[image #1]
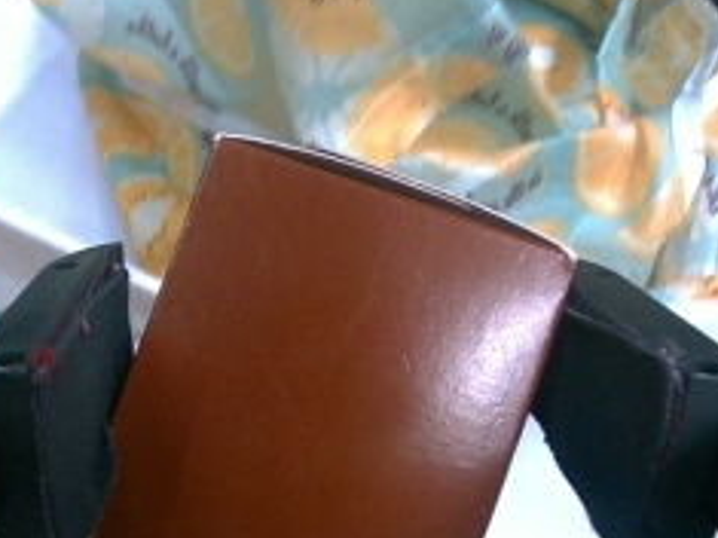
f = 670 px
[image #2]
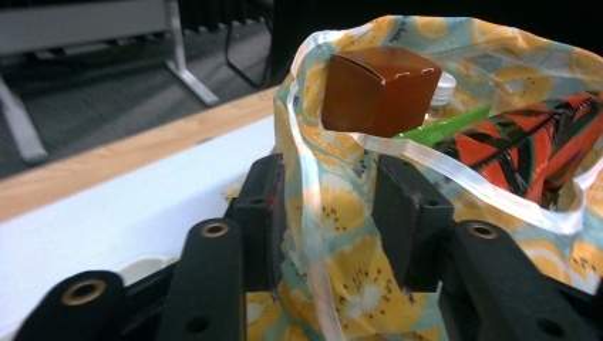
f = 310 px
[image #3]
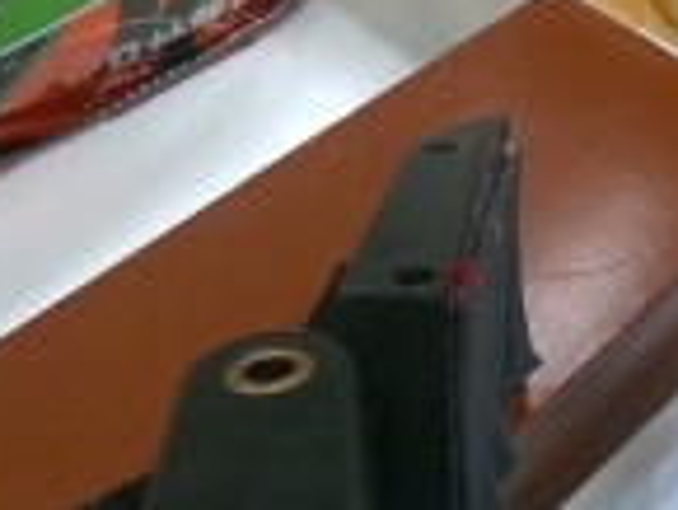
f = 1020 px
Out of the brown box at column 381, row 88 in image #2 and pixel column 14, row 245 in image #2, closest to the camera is the brown box at column 381, row 88 in image #2.
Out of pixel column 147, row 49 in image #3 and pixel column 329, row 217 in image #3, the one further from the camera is pixel column 147, row 49 in image #3.
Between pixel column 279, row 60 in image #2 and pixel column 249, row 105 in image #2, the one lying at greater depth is pixel column 279, row 60 in image #2.
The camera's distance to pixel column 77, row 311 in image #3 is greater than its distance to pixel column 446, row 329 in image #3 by 4.6 cm.
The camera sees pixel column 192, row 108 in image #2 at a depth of 150.7 cm.
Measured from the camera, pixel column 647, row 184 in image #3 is 12.0 cm away.
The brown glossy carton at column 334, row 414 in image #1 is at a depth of 8.0 cm.
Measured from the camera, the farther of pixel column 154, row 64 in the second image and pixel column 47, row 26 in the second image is pixel column 154, row 64 in the second image.
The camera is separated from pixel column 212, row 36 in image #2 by 214.5 cm.
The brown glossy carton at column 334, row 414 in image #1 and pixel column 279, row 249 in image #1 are 2.1 cm apart.
